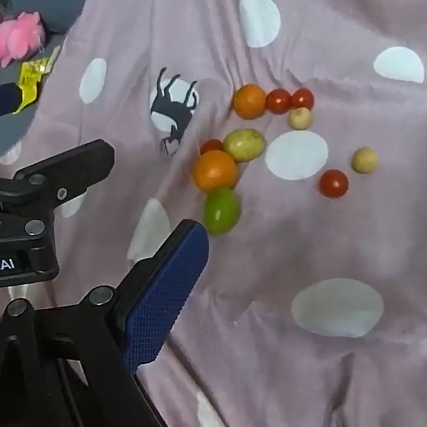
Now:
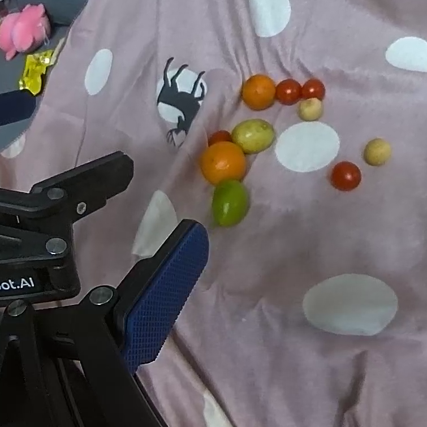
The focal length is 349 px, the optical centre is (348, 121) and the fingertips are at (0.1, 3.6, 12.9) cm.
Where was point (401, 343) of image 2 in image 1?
[389, 345]
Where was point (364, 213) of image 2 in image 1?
[352, 220]
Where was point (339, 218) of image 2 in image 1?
[327, 225]
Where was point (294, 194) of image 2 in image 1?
[284, 201]
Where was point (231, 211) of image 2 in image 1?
[222, 218]
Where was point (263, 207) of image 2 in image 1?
[254, 215]
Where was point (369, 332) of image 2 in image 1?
[355, 334]
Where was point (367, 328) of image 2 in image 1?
[353, 331]
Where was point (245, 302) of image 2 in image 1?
[236, 306]
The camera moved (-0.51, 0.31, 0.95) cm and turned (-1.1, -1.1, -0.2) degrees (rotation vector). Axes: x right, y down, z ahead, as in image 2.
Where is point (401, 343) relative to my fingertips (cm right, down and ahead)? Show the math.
Same point in image 1: (389, 345)
Lens distortion: too large to triangulate
Estimated depth ≈ 20.3 cm
Right of the camera ≈ 3.7 cm
Down from the camera ≈ 15.2 cm
Offset = (right, down, depth) − fingertips = (3.7, 15.2, 20.3) − (0.1, 3.6, 12.9) = (3.6, 11.6, 7.4) cm
Would closing now pinch that exact spot? no
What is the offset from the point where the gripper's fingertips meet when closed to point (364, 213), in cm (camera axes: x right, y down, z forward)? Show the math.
Same point in image 1: (352, 220)
Lens distortion: small
Without the rotation = (352, 220) rotated by (1.1, 1.1, 0.2) degrees = (358, 213)
Parallax in x = 358 − 364 = -6 px, too small to triangulate
Estimated depth ≈ 31.0 cm
Right of the camera = (x − centre x) × depth / focal length = (364 − 348) × 31.0 / 349 = 1.4 cm
Down from the camera = (y − centre y) × depth / focal length = (213 − 121) × 31.0 / 349 = 8.2 cm
Offset = (right, down, depth) − fingertips = (1.4, 8.2, 31.0) − (0.1, 3.6, 12.9) = (1.3, 4.6, 18.1) cm
Would closing now pinch that exact spot? no
